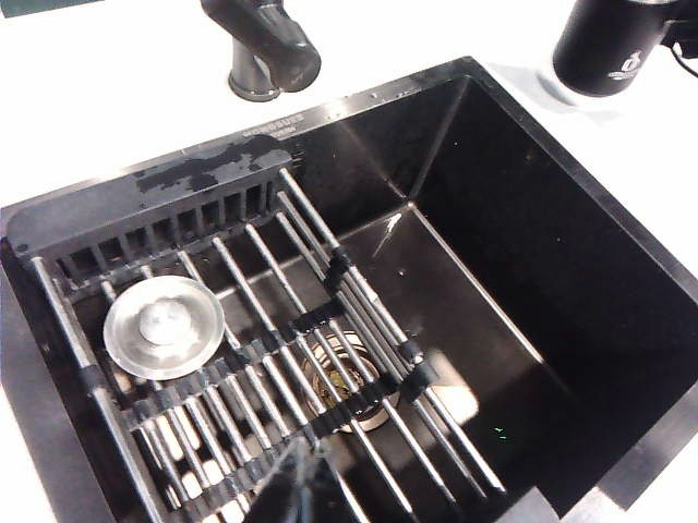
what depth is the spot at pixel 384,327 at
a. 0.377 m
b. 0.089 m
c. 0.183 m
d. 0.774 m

a

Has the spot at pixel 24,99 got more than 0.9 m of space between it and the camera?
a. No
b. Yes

a

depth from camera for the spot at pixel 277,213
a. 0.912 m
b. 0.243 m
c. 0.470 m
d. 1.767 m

c

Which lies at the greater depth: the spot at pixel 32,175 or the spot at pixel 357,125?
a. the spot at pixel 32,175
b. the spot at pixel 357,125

b

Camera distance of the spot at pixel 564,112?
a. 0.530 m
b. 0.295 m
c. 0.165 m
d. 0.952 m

a

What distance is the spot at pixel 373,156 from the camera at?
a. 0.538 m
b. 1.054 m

a

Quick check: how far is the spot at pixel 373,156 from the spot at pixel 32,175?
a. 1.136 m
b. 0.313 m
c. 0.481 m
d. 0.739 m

b

